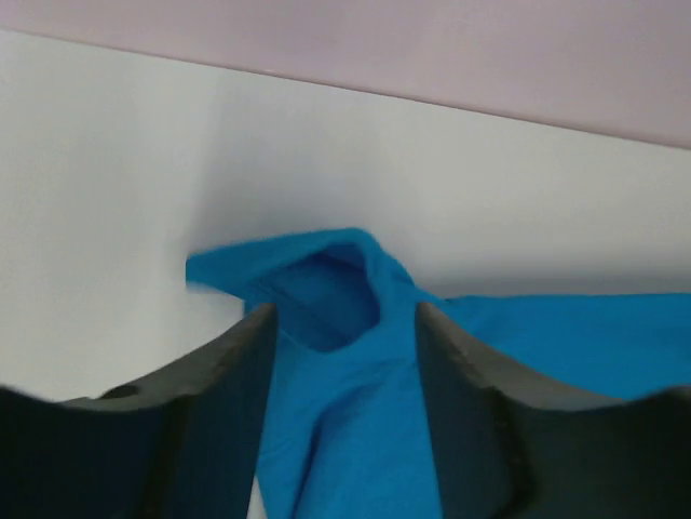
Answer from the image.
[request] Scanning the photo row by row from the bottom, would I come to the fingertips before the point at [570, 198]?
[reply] yes
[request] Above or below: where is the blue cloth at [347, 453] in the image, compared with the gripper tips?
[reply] below
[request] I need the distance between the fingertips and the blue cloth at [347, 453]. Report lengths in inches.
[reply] 5.7 inches
